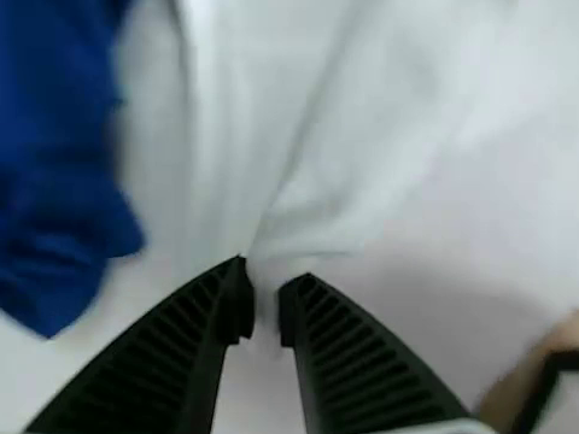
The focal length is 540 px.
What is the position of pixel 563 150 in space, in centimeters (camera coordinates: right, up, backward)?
(8.5, 2.1, -16.9)

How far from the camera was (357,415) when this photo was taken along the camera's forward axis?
8.6 cm

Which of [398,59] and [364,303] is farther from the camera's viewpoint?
[364,303]

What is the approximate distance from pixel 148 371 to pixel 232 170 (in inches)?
4.63

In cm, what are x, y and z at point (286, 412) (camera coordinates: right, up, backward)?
(-0.1, -8.1, -22.9)

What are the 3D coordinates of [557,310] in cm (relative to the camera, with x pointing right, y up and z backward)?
(8.9, -3.1, -18.4)

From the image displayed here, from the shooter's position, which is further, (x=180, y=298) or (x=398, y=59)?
(x=398, y=59)

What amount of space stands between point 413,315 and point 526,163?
6.6 cm

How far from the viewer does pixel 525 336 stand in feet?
0.62

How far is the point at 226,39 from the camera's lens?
18.5 centimetres

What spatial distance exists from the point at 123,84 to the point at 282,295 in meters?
0.12

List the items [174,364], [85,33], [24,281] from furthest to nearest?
[24,281], [85,33], [174,364]

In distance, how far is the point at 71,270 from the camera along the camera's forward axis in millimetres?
205

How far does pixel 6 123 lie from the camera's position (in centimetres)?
17.3

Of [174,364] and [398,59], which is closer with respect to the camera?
[174,364]

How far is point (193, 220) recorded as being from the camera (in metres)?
0.22

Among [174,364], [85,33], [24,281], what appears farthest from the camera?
[24,281]

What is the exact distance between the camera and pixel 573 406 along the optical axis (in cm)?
16.4

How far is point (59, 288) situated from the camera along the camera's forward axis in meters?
0.20

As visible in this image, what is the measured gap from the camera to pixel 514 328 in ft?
0.62

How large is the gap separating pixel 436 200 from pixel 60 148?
0.12 metres

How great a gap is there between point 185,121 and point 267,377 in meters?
0.11

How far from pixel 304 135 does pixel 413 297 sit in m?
0.07
